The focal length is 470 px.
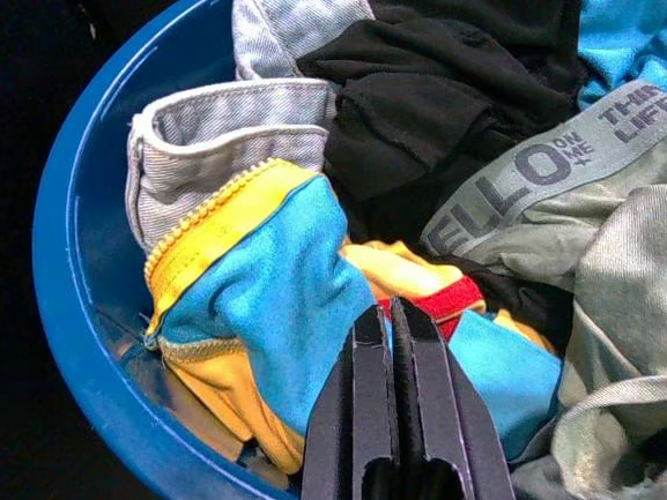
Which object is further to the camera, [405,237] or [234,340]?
[405,237]

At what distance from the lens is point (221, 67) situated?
0.243 meters

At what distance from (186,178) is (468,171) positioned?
117 mm

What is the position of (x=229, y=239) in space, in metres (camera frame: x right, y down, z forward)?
(-0.032, -0.003, 0.143)

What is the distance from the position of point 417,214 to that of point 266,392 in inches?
3.91

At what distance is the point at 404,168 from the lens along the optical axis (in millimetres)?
176

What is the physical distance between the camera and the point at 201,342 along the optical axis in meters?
0.152

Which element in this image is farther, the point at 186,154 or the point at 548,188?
the point at 548,188

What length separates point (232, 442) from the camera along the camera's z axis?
15.0cm

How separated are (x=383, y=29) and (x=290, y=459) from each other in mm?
168

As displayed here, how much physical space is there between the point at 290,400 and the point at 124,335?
57 mm

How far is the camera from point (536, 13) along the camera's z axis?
0.680 feet

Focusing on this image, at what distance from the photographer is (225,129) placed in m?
0.173

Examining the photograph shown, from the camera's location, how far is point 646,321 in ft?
0.454

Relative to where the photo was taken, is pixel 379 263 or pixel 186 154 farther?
pixel 379 263

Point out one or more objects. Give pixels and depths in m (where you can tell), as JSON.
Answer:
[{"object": "lettered band", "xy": [545, 173]}, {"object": "blue-and-yellow garment", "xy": [265, 300], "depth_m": 0.141}, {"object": "black garment", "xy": [429, 104], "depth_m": 0.176}]

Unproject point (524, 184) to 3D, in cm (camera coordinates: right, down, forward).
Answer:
(7.6, -2.6, 19.0)

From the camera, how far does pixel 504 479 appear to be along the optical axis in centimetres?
6.5
